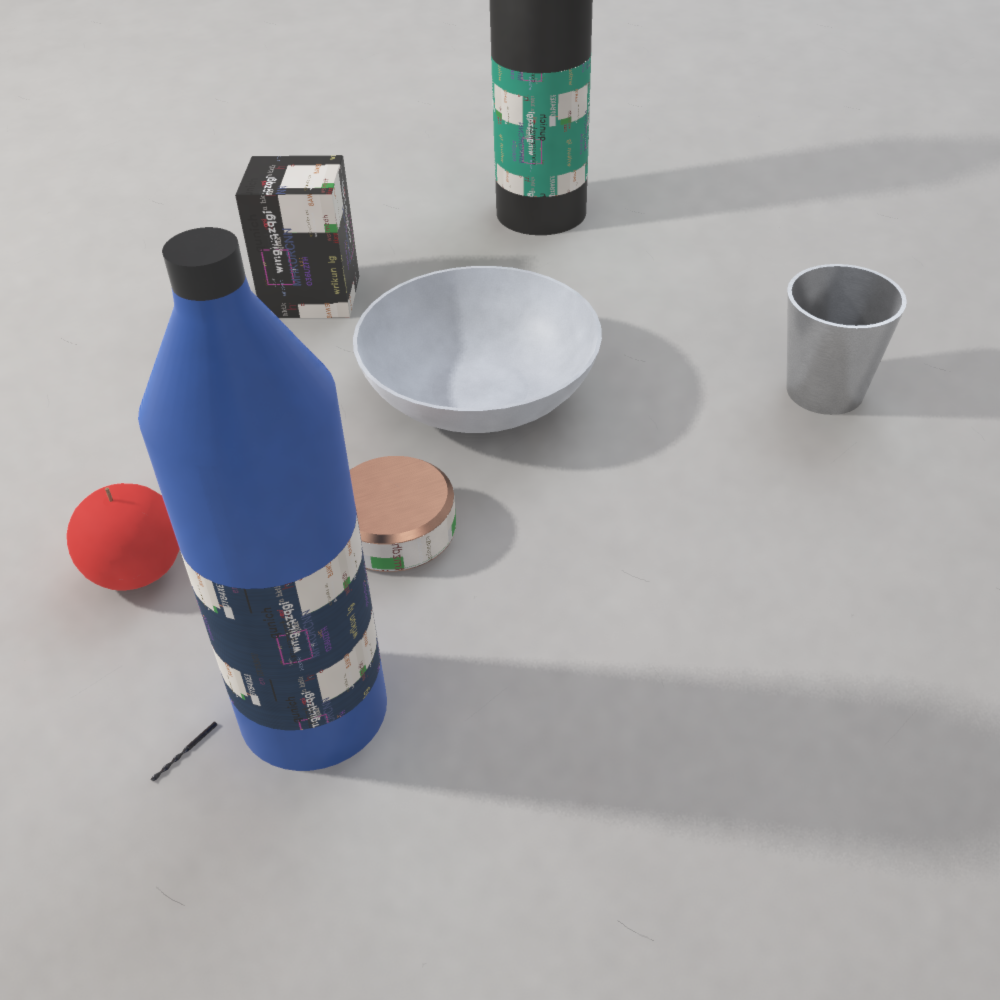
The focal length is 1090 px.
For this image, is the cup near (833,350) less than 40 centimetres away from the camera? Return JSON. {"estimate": false}
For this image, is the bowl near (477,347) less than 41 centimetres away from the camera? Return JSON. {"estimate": false}
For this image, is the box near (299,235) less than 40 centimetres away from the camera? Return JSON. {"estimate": false}
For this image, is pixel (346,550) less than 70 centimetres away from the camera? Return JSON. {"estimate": true}
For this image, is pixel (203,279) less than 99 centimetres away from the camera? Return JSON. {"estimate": true}
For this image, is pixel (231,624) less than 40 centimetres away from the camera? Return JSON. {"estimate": false}
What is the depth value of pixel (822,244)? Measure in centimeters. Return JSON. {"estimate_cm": 101.2}
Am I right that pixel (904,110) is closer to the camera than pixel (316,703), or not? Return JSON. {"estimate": false}
